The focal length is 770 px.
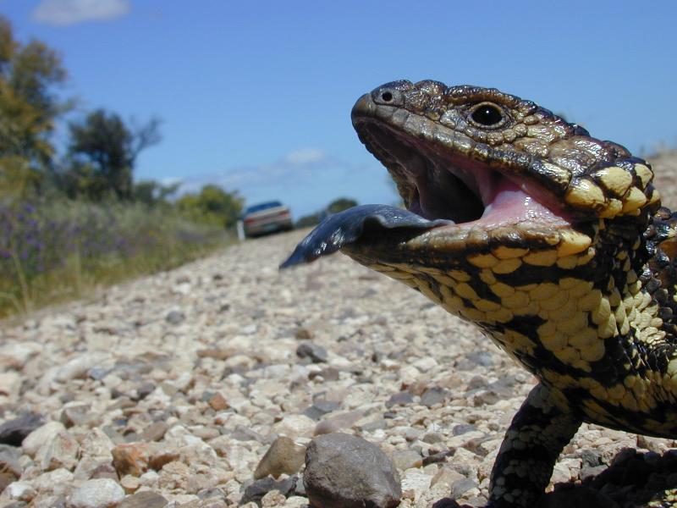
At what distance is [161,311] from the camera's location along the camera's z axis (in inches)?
310

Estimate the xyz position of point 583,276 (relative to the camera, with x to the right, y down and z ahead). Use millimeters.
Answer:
(618, 57, 1931)

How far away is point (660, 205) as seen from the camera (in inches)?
87.2

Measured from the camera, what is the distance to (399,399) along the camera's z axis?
12.4ft

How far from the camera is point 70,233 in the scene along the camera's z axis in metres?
11.8

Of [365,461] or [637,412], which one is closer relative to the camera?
[637,412]

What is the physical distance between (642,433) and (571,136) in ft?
2.89

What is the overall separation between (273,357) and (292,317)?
1.64 meters

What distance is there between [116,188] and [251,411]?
30.7 meters

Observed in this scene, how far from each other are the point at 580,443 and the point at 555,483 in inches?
16.2

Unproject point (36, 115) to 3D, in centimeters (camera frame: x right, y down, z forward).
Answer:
(-1161, -532, 2944)

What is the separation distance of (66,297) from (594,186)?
29.2 ft

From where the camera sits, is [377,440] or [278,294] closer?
[377,440]

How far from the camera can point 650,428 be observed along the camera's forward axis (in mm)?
2145

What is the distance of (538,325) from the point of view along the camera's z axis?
1.98 meters

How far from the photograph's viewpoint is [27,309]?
8828 millimetres

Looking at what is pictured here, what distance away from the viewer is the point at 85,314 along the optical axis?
7922 mm

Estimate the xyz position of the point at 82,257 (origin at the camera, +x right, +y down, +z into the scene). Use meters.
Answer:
(-4.04, 0.06, 12.08)

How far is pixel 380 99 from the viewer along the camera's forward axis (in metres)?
2.13

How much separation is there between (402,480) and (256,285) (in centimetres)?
684

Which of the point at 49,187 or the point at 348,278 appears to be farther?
the point at 49,187

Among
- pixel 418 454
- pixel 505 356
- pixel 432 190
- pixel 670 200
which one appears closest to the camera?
pixel 432 190

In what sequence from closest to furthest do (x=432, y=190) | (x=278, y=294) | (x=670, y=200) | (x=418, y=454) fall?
(x=432, y=190)
(x=418, y=454)
(x=278, y=294)
(x=670, y=200)
